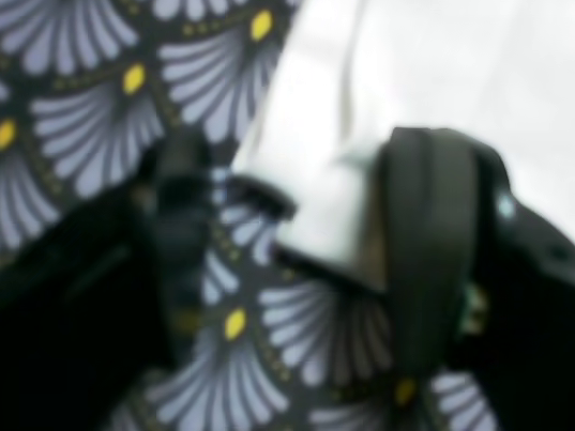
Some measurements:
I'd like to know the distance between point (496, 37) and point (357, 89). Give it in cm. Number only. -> 3.0
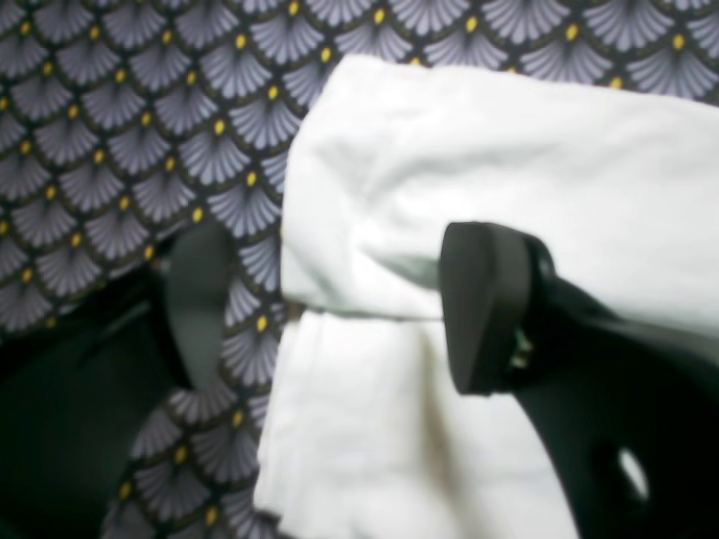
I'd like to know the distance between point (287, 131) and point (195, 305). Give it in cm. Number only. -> 11.4
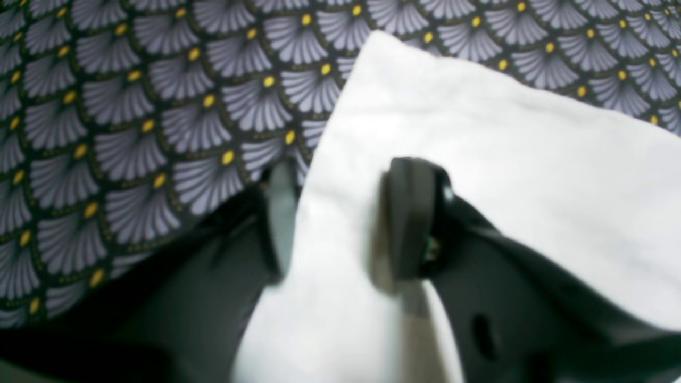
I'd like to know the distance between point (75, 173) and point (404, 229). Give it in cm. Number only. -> 13.2
